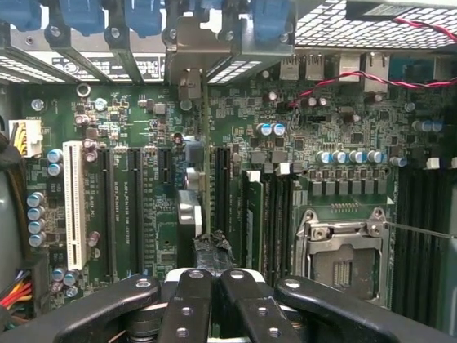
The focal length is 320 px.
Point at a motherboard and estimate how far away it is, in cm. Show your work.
Position in the image: (290, 173)
Edge pixels: (27, 186), (398, 186)
Span in the image = 398 - 27 = 371 px
Physical span ≈ 27.5 cm
Depth = focal length × physical span / span in the image = 320 × 27.5 / 371 = 23.7 cm
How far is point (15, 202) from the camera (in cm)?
21.6
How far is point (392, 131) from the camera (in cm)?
24.3
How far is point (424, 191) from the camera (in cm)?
24.7
